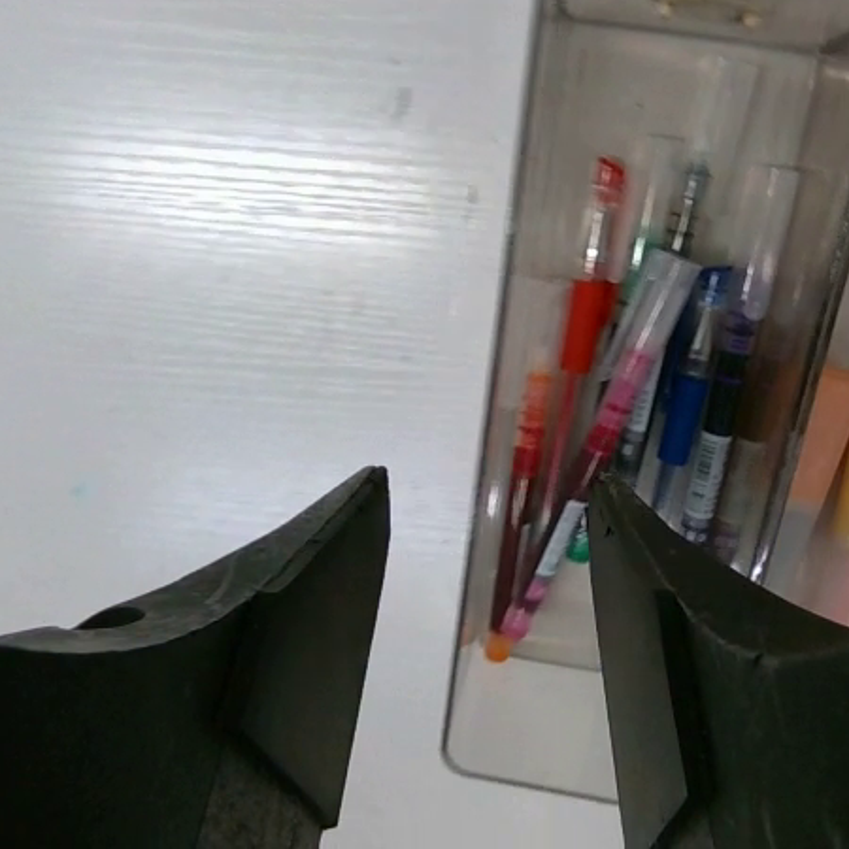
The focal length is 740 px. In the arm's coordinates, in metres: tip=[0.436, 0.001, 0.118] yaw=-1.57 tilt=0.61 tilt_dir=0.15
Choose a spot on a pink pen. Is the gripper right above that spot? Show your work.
Pink pen: pixel (659, 310)
Going straight down, the gripper lands at: (529, 371)
Offset right in the image ≈ 0.040 m
Offset up in the image ≈ 0.023 m
Image right, in the arm's axes = (cos(yaw), sin(yaw)) = (cos(-1.57), sin(-1.57)) = (0.001, -1.000)
Image up, in the arm's axes = (-sin(yaw), cos(yaw)) = (1.000, 0.001)
Move = offset right × image right + offset up × image up = 0.040 × (0.001, -1.000) + 0.023 × (1.000, 0.001) = (0.023, -0.040) m
New position = tip + move = (0.436, 0.001) + (0.023, -0.040) = (0.459, -0.039) m
Distance to move = √(0.023² + (-0.040)²) = 0.046 m
Lined up (within 0.02 m)? 0.046 ≥ 0.02, so no
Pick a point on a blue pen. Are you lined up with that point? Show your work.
Blue pen: pixel (693, 376)
Going straight down, the gripper lands at: (529, 371)
Offset right in the image ≈ 0.052 m
Offset up in the image ≈ 0.001 m
Image right, in the arm's axes = (cos(yaw), sin(yaw)) = (cos(-1.57), sin(-1.57)) = (0.001, -1.000)
Image up, in the arm's axes = (-sin(yaw), cos(yaw)) = (1.000, 0.001)
Move = offset right × image right + offset up × image up = 0.052 × (0.001, -1.000) + 0.001 × (1.000, 0.001) = (0.001, -0.052) m
New position = tip + move = (0.436, 0.001) + (0.001, -0.052) = (0.437, -0.051) m
Distance to move = √(0.001² + (-0.052)²) = 0.052 m
Lined up (within 0.02 m)? 0.052 ≥ 0.02, so no
